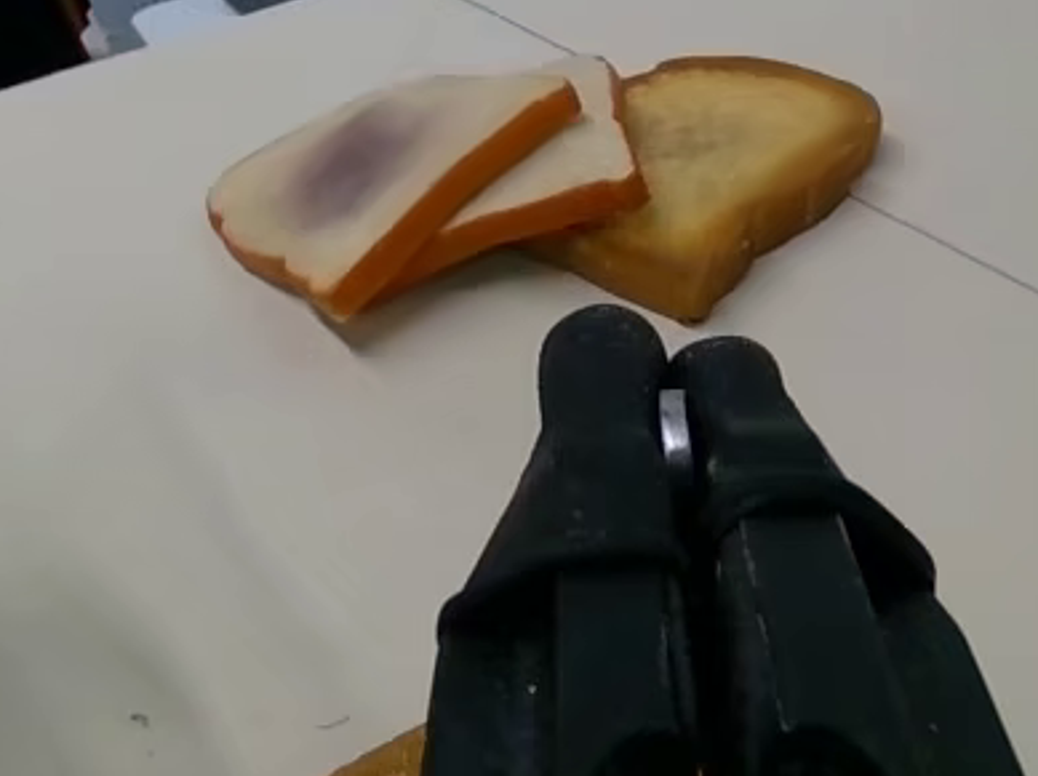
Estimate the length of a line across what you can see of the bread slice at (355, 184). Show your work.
Actual span ≈ 10.2 cm
Opposite edges: (257, 273), (476, 77)
Apparent span = √((476 − 257)² + (273 − 77)²) = 294 px
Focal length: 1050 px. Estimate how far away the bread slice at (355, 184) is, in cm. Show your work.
Depth = focal length × actual span ÷ apparent span = 1050 × 10.2 ÷ 294 = 36.4 cm
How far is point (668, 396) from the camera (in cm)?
8.9
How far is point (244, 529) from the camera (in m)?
0.265
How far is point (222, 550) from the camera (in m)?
0.259
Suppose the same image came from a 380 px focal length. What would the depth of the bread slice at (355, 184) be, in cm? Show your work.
Depth = focal length × actual span ÷ apparent span = 380 × 10.2 ÷ 294 = 13.2 cm
